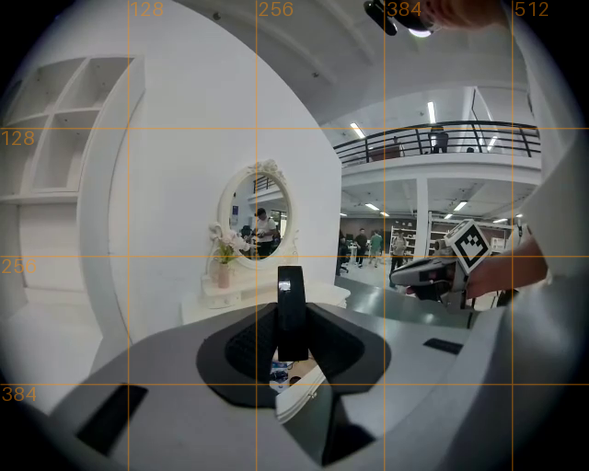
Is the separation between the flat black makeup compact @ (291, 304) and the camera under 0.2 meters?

Yes.

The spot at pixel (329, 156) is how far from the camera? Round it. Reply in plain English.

Estimated at 1.4 meters.

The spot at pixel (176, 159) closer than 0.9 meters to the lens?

Yes.

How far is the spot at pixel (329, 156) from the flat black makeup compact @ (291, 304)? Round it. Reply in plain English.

About 1.6 meters, straight-line.

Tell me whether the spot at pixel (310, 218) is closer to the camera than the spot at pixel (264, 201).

No.

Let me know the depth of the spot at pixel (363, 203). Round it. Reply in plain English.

Estimated at 4.4 meters.

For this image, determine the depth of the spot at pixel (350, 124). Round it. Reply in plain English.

Somewhere near 3.8 meters.

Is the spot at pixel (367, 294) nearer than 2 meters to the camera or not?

No.

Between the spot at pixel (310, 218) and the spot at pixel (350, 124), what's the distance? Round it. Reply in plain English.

4.8 meters

